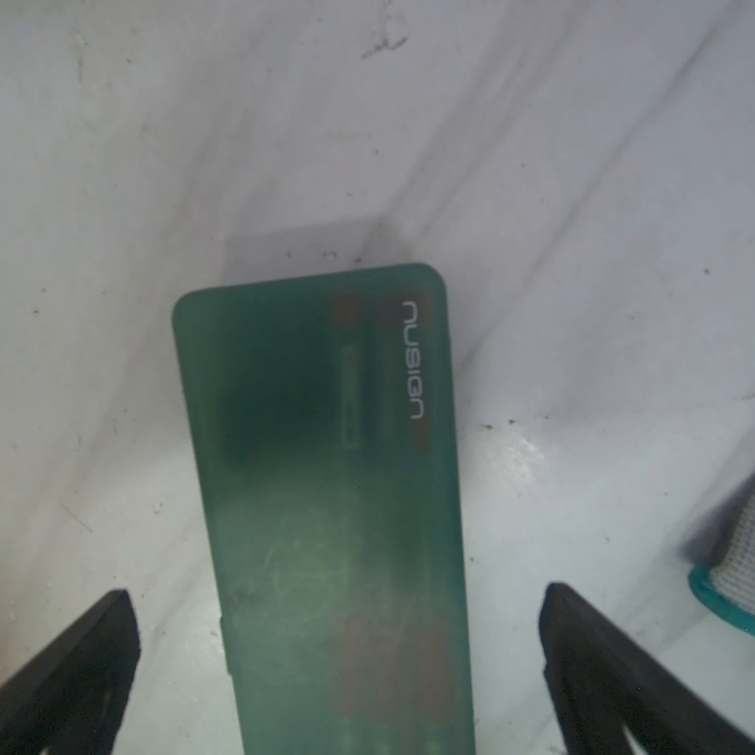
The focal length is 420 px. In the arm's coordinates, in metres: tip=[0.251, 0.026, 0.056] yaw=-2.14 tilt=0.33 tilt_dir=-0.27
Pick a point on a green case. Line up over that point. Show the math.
Green case: at (325, 457)
Going straight down, the gripper lands at: (342, 558)
Gap right in the picture ≈ -0.004 m
Gap up in the picture ≈ 0.027 m
Picture right, in the arm's axes = (cos(yaw), sin(yaw)) = (cos(-2.14), sin(-2.14)) = (-0.539, -0.842)
Picture up, in the arm's axes = (-sin(yaw), cos(yaw)) = (0.842, -0.539)
Move = gap right * picture right + gap up * picture up = -0.004 * (-0.539, -0.842) + 0.027 * (0.842, -0.539) = (0.025, -0.011) m
Target = tip + move = (0.251, 0.026) + (0.025, -0.011) = (0.276, 0.015) m
Distance to move = sqrt(0.025^2 + (-0.011)^2) = 0.027 m
Lined up before the move (within 0.02 m)? 0.027 >= 0.02, so no
